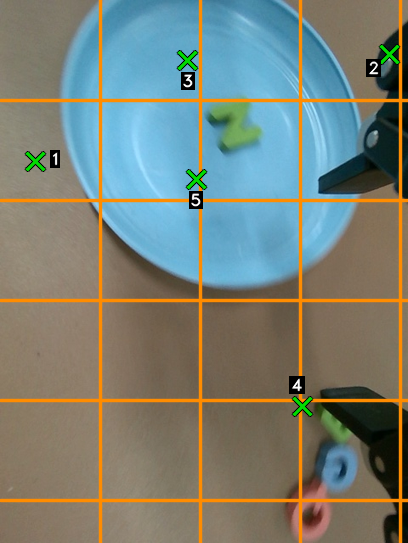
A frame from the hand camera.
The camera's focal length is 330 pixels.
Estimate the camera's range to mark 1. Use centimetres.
19.2 centimetres.

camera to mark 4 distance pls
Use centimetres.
24.0 centimetres.

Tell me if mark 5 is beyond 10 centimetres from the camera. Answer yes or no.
Yes.

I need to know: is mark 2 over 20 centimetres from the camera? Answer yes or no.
No.

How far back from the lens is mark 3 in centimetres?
21.8 centimetres.

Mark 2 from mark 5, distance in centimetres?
13.8 centimetres.

